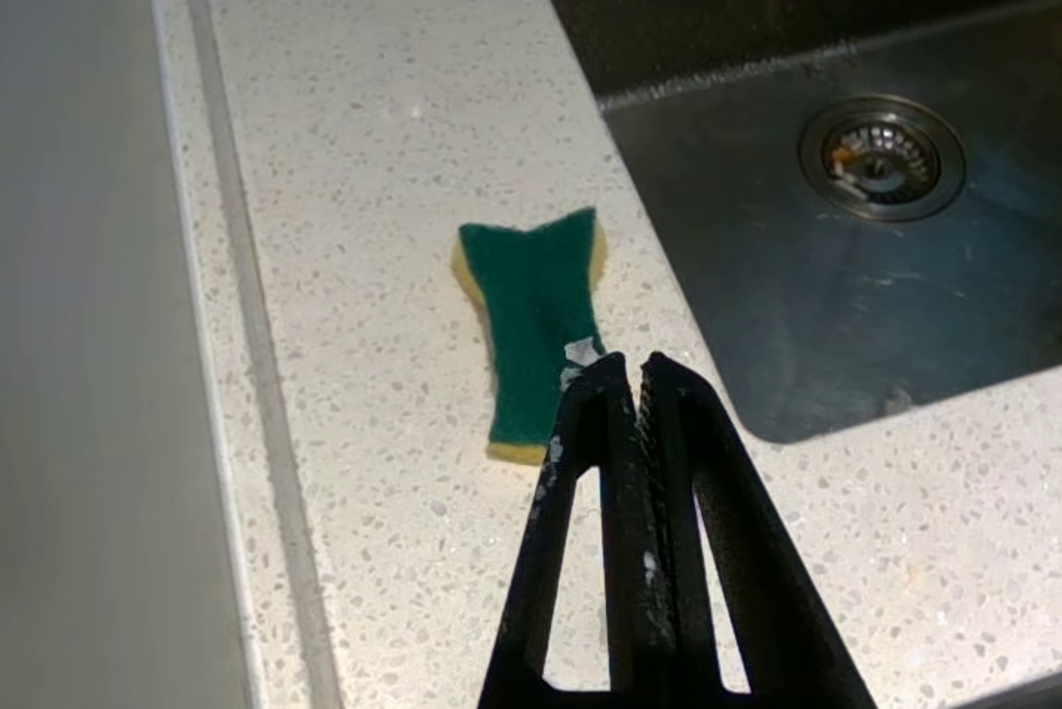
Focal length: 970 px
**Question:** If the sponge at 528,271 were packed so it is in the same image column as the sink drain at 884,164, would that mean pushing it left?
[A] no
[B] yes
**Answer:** A

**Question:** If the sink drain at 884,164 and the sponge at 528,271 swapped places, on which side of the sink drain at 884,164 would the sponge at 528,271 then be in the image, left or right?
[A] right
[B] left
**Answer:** A

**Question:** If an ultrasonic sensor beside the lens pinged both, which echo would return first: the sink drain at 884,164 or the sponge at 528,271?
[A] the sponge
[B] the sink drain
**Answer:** A

